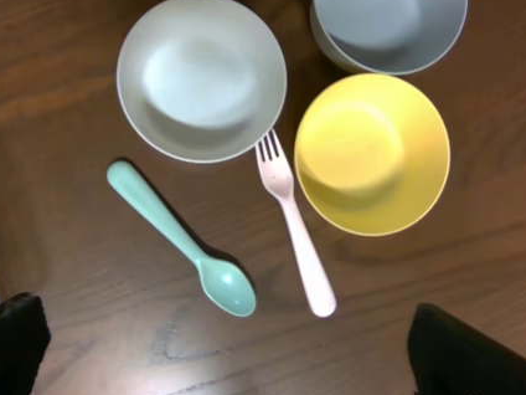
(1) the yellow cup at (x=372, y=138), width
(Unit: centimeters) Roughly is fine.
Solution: 12 centimeters
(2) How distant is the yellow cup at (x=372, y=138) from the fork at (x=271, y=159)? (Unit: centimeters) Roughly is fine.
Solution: 9 centimeters
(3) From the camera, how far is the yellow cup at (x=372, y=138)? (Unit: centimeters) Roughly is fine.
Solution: 34 centimeters
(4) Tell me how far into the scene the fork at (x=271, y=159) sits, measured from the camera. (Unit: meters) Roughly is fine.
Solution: 0.33 meters
